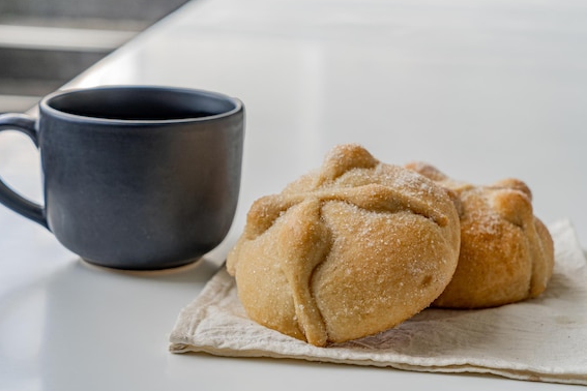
| the mug rim actual length | 9.5 cm |
| required jaw opening for the sugar-coated bread roll located at (347, 250) | 9.4 cm |
